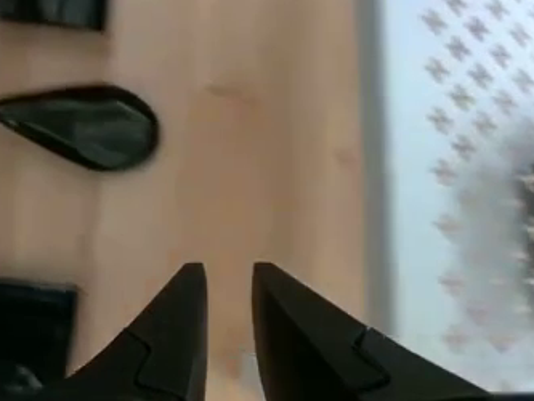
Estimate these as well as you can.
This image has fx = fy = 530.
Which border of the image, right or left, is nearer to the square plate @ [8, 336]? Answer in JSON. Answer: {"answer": "left"}
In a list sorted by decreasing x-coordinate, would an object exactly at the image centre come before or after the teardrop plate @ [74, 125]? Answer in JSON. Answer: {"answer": "before"}
